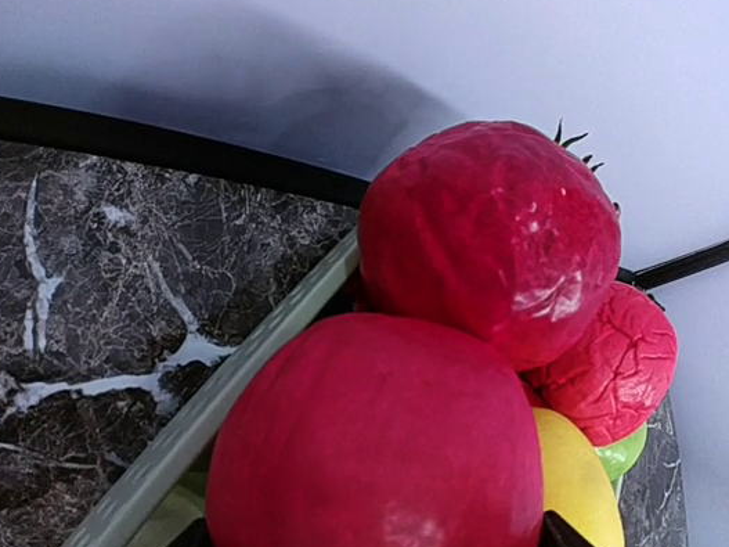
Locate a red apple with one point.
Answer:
(378, 471)

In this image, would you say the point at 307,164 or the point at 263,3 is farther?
the point at 307,164

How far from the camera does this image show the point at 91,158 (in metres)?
0.18

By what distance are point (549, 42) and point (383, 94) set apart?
3.54 inches

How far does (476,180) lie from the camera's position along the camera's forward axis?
11.2 cm

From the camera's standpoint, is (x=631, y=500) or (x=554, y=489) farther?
(x=631, y=500)

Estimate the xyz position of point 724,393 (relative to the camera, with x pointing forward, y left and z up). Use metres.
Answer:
(0.629, -0.613, -0.199)

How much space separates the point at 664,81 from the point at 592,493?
0.820 feet

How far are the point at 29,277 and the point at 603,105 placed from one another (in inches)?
12.58

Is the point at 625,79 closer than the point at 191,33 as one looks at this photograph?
No

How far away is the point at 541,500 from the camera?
0.08 metres

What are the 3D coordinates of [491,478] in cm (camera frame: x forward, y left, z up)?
(7.1, -2.1, -3.3)

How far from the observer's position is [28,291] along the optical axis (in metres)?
0.15

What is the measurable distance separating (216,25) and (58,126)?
88 millimetres

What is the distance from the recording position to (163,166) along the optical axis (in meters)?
0.21

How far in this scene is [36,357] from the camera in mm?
142

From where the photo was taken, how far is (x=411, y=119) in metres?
0.26

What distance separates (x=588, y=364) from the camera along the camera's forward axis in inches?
6.36

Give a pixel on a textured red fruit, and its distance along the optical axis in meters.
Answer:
(488, 234), 0.107 meters
